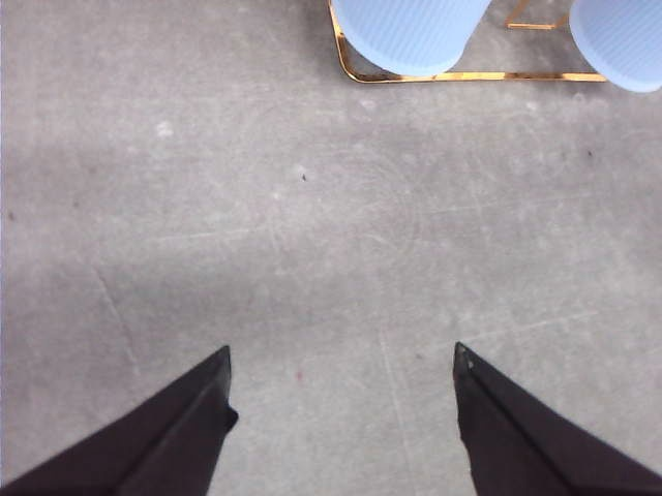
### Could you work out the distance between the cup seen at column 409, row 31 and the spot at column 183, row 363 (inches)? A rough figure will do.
~8 in

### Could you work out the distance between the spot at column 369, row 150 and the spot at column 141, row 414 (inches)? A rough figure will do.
~9 in

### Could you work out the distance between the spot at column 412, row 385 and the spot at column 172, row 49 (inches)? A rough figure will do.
~9 in

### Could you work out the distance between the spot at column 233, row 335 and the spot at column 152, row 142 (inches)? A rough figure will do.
~5 in

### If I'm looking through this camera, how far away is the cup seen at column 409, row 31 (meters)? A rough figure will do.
~0.24 m

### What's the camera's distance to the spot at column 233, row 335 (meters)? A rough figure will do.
~0.24 m

